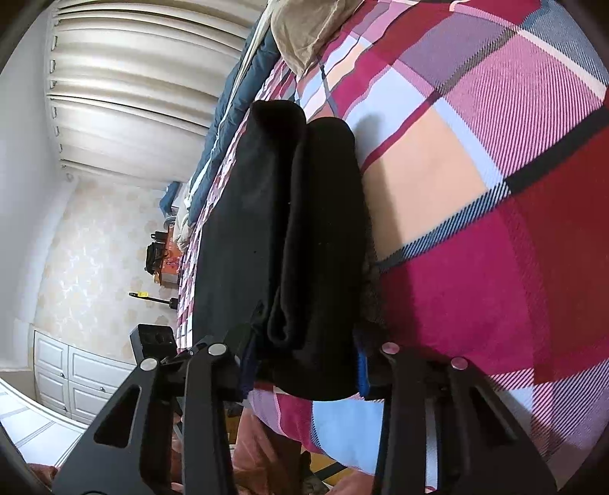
How far is point column 327, row 170 from me, looking through this camera? No need to be exact. Use a full sentence. Answer: The camera sees point column 327, row 170 at a depth of 112 millimetres.
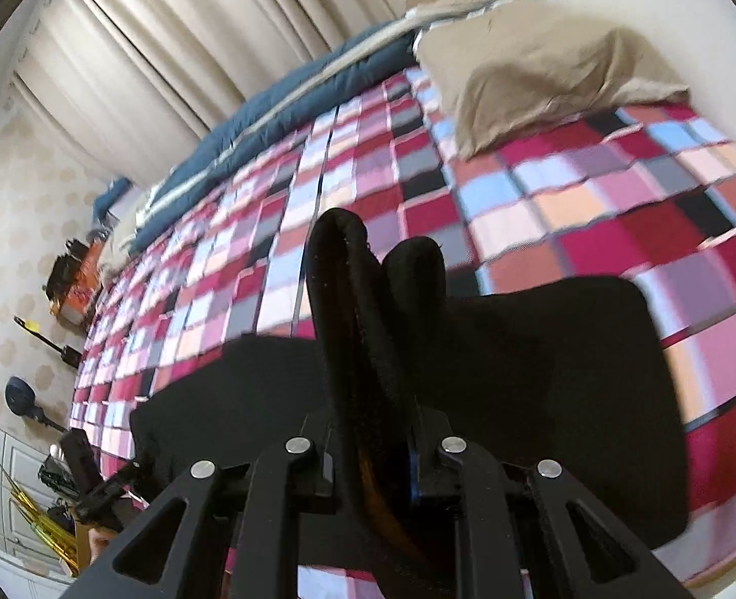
How far is point column 579, row 339 from me, looking through this camera? No need to be exact. Use a full sentence. Answer: The camera sees point column 579, row 339 at a depth of 164 millimetres.
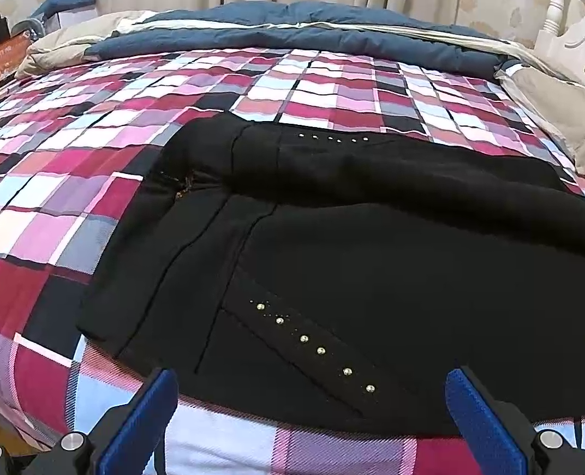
How far is point column 83, row 188 from me, looking through this camera? No need to be exact. Use a full sentence. Answer: The camera sees point column 83, row 188 at a depth of 291 millimetres.
